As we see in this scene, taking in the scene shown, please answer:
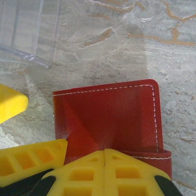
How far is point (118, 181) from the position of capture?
0.196 feet

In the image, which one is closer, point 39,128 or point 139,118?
point 139,118

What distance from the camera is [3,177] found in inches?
2.61

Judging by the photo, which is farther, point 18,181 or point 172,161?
point 172,161

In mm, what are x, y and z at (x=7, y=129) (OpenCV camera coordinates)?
(-92, 32, 163)

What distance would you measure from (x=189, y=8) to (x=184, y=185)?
11.0cm

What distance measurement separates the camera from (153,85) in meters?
0.090

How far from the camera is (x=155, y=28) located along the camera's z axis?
0.104 meters

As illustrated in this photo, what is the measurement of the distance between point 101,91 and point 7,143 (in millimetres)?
123

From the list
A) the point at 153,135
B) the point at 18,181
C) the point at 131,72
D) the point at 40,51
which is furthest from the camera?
the point at 40,51

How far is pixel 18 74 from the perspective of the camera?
0.156m

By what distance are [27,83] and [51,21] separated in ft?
0.196

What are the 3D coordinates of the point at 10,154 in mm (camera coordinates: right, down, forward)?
(-42, 27, 78)

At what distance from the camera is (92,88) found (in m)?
0.107

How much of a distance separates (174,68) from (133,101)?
0.035 metres

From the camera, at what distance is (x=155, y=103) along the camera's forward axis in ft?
0.293

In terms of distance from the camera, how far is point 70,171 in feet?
0.230
